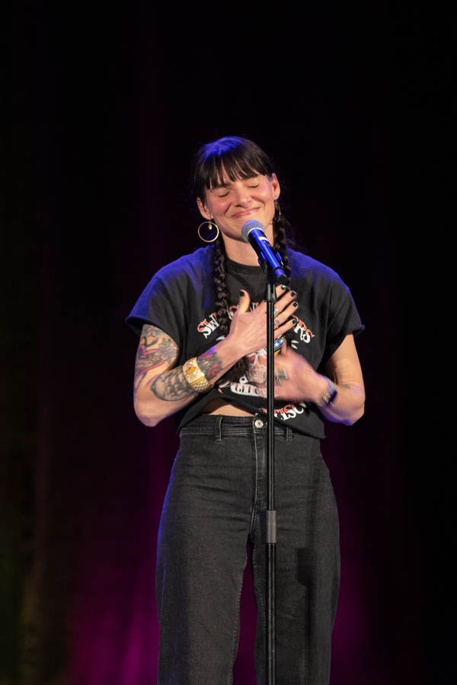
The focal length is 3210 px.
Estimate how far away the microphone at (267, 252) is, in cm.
755.0
